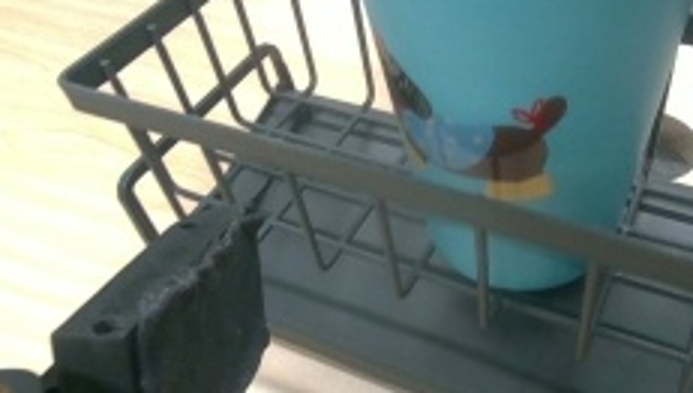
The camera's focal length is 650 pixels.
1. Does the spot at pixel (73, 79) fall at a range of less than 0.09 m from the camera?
Nope
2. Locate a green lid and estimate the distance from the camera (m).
I can't see the green lid here.
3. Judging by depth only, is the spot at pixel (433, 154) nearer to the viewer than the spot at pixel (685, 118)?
Yep
